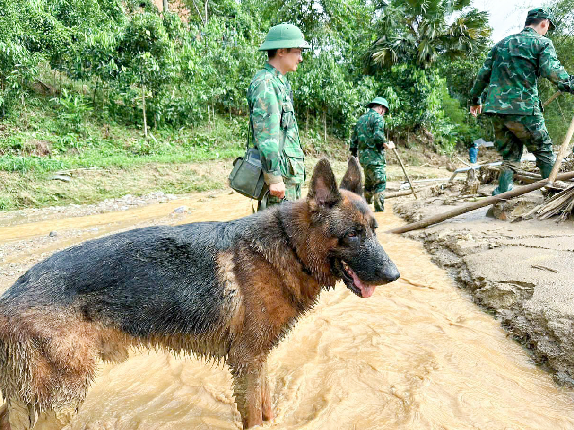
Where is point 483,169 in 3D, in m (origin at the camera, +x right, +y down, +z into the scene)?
(4.51, -1.05, 8.16)

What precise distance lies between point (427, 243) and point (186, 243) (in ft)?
15.0

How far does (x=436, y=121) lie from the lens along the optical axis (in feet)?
74.3

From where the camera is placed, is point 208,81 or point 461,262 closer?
point 461,262

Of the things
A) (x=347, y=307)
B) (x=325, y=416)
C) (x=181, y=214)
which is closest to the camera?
(x=325, y=416)

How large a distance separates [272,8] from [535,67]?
19.7 m

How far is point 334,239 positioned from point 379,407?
1.29m

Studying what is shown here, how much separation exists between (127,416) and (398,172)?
16.6 meters

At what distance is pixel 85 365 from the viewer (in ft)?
6.75

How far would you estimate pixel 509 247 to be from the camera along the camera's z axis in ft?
14.4

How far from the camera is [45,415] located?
2.11 meters

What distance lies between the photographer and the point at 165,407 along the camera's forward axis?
2.76 metres

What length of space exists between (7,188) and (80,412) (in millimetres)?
9826

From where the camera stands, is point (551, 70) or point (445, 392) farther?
point (551, 70)

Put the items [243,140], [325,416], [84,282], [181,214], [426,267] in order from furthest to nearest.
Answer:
[243,140] > [181,214] > [426,267] > [325,416] > [84,282]

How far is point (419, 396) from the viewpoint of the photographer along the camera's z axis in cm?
258

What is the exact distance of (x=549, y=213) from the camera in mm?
5116

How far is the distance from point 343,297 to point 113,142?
47.5 feet

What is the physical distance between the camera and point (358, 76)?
2247 centimetres

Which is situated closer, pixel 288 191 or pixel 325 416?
pixel 325 416

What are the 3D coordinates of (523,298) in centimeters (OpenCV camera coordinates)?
(229, 81, 344)

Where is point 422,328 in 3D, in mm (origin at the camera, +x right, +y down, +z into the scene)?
(1348, 1125, 3527)

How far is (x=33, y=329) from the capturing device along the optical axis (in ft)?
6.36
